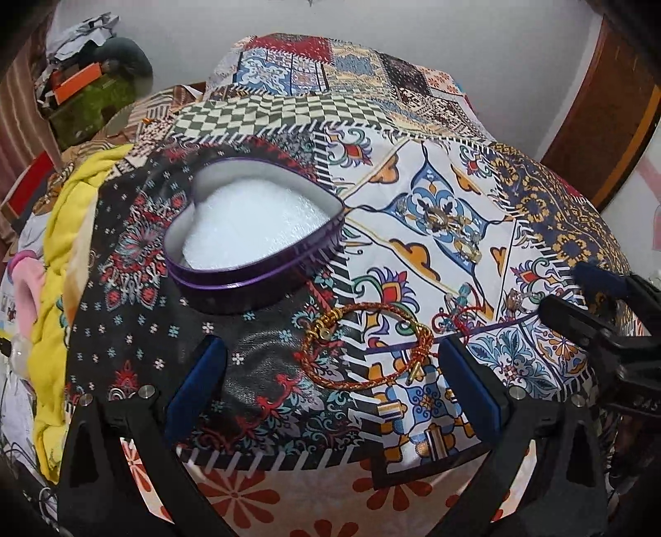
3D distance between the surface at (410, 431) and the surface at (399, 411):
1.3 centimetres
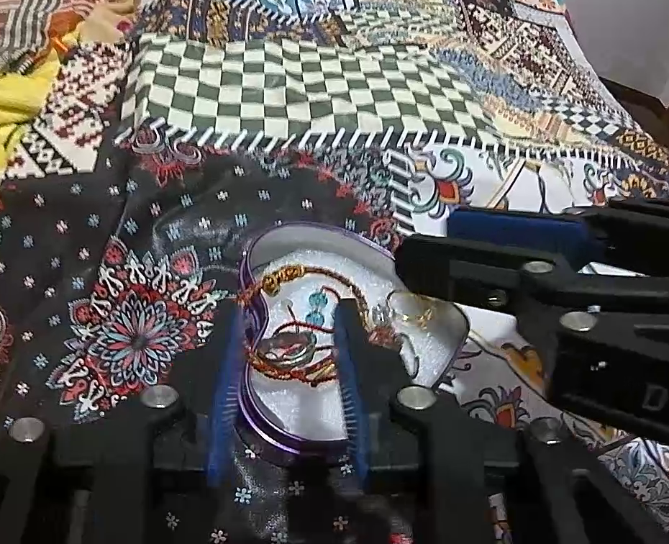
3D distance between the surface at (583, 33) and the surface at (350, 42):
173.1 centimetres
